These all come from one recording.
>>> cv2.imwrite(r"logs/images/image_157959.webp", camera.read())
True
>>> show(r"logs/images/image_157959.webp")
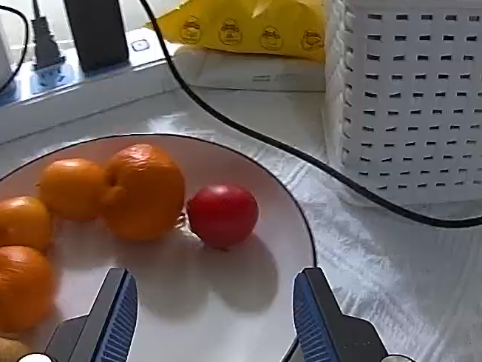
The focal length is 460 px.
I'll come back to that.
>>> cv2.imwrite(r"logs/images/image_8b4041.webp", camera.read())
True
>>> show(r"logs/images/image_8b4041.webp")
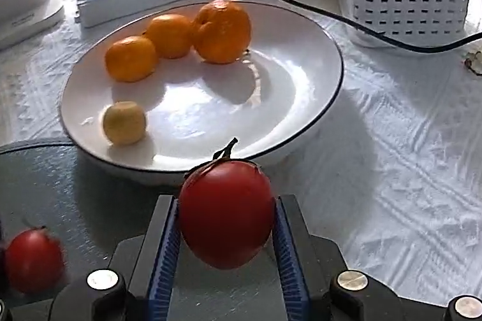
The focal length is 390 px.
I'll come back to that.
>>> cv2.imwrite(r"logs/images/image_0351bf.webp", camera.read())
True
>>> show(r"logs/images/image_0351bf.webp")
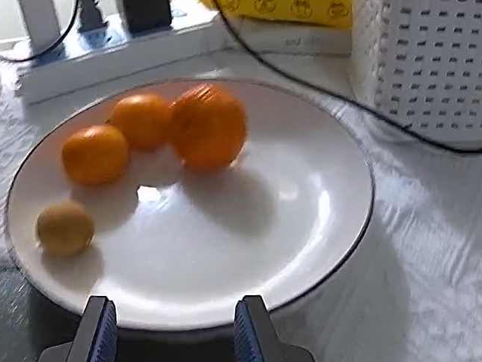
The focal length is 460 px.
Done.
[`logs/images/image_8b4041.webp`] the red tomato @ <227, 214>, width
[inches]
1.2 in.
